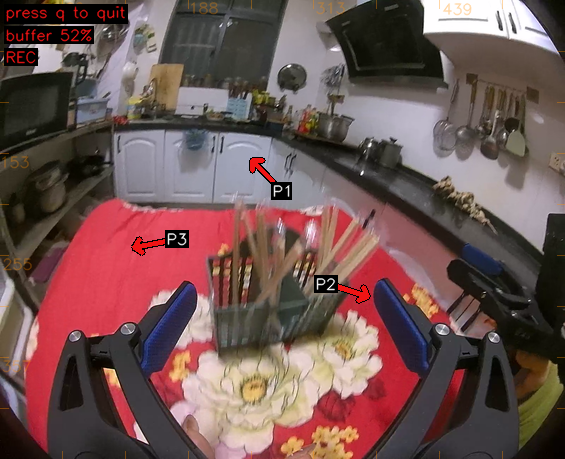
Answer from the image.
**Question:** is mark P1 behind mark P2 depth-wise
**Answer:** yes

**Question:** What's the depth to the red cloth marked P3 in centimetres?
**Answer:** 38.0 cm

